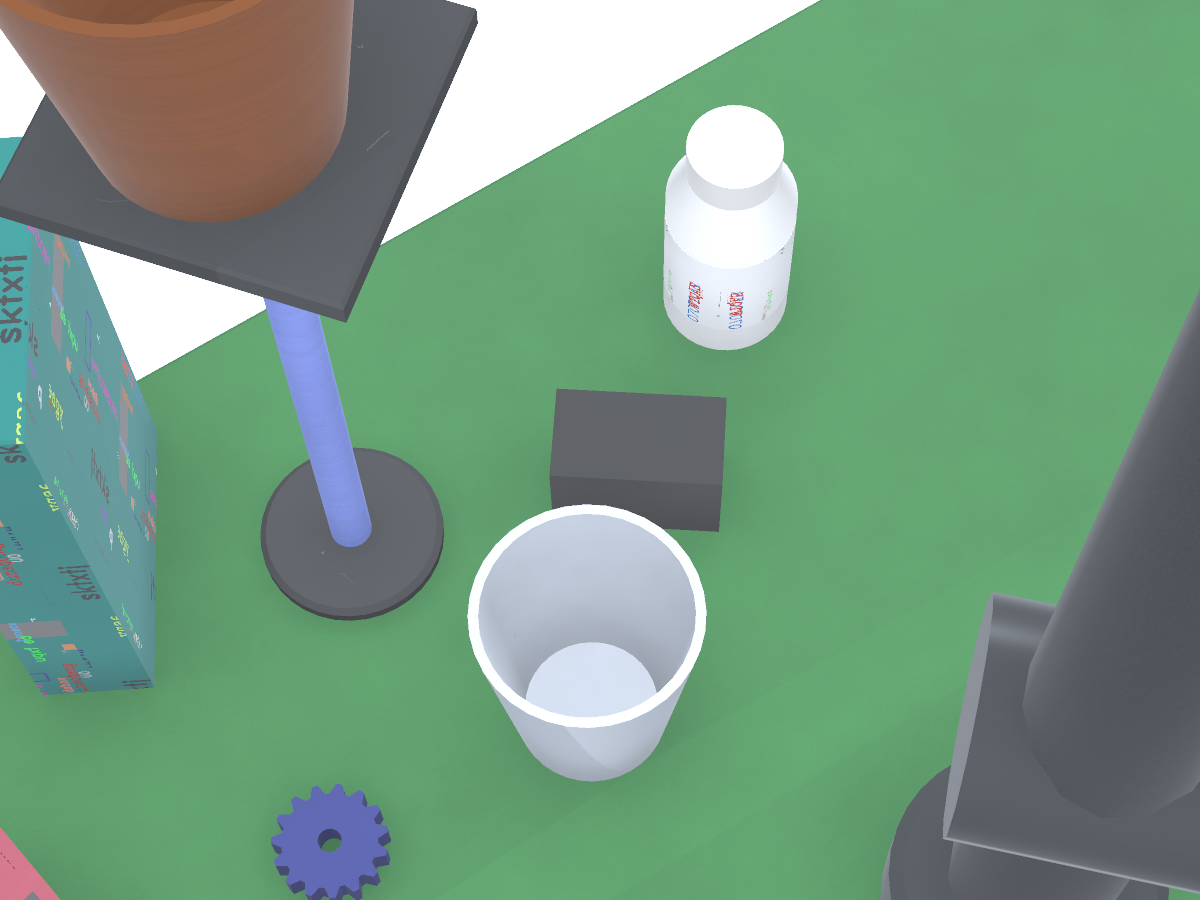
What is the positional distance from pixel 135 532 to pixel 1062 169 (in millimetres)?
343

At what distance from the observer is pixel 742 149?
0.752 meters

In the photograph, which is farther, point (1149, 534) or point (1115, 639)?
point (1115, 639)

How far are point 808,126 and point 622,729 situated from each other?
266 mm

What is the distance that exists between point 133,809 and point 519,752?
12.1 centimetres

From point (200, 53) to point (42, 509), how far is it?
0.211 metres

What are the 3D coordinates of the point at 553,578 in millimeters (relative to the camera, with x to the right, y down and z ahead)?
(-14, 39, 743)

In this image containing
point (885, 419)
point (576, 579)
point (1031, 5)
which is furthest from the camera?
point (1031, 5)

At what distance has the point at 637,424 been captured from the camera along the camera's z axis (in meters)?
0.777

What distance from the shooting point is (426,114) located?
566mm

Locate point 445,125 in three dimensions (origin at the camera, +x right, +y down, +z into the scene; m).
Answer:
(-0.106, -0.222, 1.685)

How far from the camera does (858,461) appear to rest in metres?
0.812

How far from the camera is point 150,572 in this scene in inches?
31.03

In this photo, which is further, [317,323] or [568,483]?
[568,483]

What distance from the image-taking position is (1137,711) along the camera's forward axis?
0.508 metres

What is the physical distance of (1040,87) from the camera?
0.873 m

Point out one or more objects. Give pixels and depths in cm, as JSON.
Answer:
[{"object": "bottle", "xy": [729, 230], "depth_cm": 76.4}, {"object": "gear", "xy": [322, 827], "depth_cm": 75.1}]

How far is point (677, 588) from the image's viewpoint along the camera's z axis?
2.359ft
